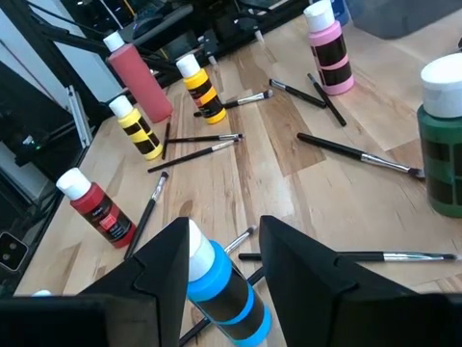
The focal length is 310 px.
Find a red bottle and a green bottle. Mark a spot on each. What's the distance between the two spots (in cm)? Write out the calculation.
Red bottle: pixel (126, 61), depth ≈ 51.4 cm
Green bottle: pixel (457, 111), depth ≈ 15.7 cm
Difference across the image ≈ 29.6 cm
Depth difference = 51.4 − 15.7 = 35.7 cm
Total distance = √(difference across the image² + depth difference²) = √(29.6² + 35.7²) = 46.4 cm
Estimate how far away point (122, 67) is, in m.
0.520
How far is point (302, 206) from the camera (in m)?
0.270
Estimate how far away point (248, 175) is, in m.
0.338
